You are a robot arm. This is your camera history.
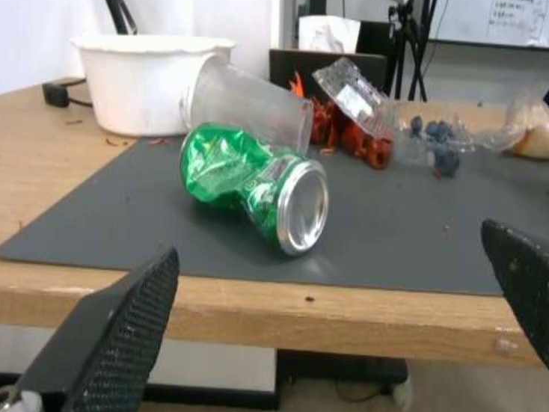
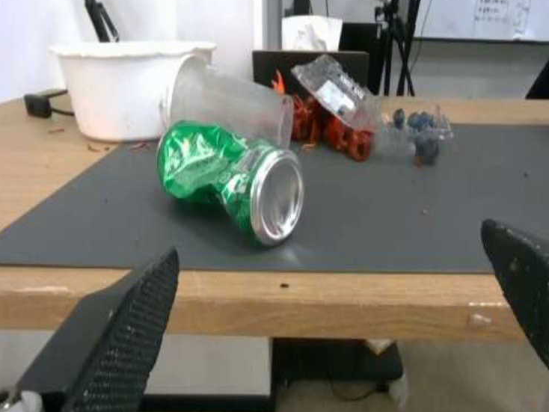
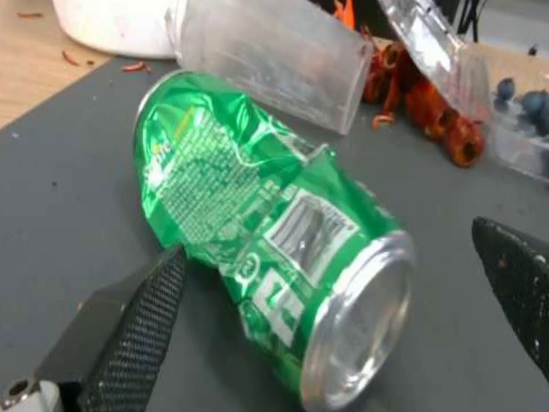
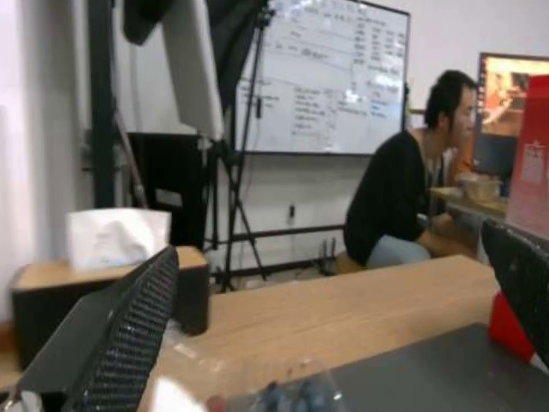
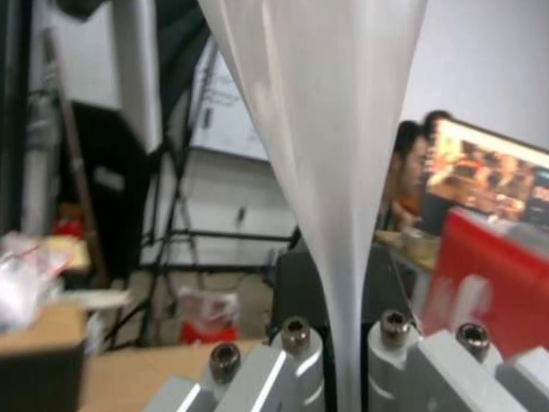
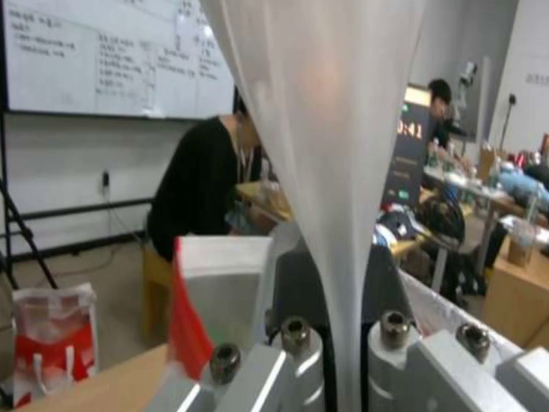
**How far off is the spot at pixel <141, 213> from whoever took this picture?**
2.798m

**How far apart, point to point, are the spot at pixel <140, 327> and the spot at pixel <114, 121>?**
1.073m

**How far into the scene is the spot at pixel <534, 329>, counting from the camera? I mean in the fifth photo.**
0.328m

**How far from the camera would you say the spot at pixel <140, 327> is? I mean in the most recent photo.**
2.037m

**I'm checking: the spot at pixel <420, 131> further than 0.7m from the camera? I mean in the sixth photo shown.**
yes

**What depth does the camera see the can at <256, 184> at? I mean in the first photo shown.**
0.273m

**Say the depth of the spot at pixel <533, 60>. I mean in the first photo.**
2.523m

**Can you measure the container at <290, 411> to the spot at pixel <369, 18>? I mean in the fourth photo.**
2.703m

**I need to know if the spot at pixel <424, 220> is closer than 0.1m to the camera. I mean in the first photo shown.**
no

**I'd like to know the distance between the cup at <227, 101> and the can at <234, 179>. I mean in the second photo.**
0.182m

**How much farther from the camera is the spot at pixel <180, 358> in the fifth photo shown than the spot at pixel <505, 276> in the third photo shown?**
0.520m

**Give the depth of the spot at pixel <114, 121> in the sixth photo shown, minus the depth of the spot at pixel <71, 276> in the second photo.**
2.228m

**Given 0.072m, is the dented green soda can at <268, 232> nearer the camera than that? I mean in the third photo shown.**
no

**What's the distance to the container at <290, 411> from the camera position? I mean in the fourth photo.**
0.376m

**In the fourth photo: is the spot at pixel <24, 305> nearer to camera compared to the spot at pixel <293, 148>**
yes

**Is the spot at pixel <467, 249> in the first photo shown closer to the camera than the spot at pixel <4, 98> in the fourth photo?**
yes

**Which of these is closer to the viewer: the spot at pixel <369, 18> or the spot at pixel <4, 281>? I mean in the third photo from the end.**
the spot at pixel <4, 281>

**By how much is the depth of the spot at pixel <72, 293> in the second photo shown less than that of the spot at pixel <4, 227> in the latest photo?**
1.888m

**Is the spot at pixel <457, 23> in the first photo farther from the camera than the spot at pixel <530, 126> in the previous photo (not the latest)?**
no

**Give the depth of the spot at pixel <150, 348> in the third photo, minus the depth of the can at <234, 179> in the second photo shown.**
-0.169m

